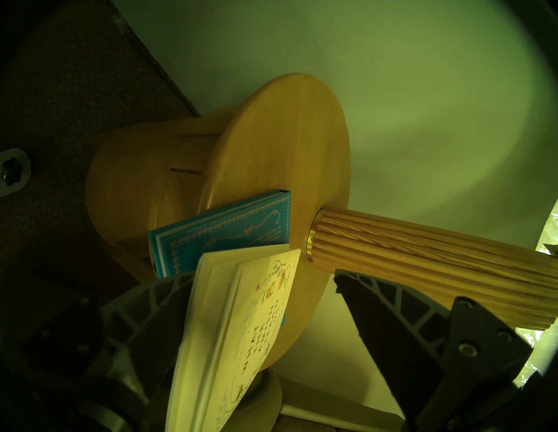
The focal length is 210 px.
<question>If I'm looking through this camera, how far away is the point at column 342, row 216?</question>
<answer>0.357 m</answer>
<question>How much extra depth does the point at column 301, row 61 have over the point at column 444, row 300?</question>
<answer>0.197 m</answer>
<question>Estimate the distance from the camera to the point at column 340, row 71.</question>
<answer>0.436 m</answer>
<question>Say which is nearer to the lens: the point at column 245, row 53 or the point at column 277, row 82.</question>
<answer>the point at column 277, row 82</answer>
<question>Give the depth of the point at column 251, row 53 relative to the camera.</question>
<answer>0.479 m</answer>
